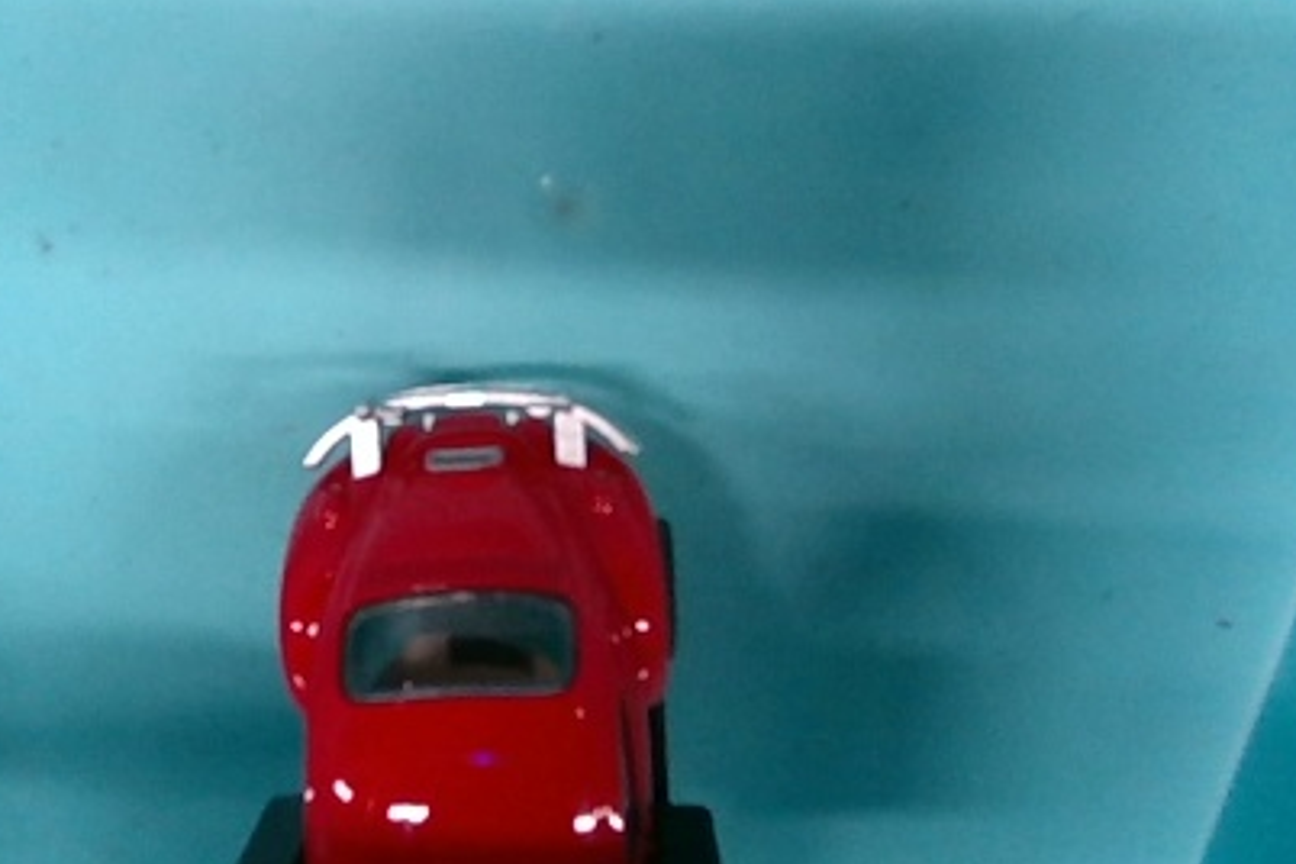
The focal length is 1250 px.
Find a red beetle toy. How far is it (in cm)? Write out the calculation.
Location: (481, 562)
Endpoints: (307, 789), (662, 789)
Size in the image = 662 − 307 = 355 px
True size ≈ 3.9 cm
Distance from the camera = focal length × true size ÷ size in the image = 1250 × 3.9 ÷ 355 = 13.7 cm
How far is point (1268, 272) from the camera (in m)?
0.16
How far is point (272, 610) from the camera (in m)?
0.19
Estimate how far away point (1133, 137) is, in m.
0.15
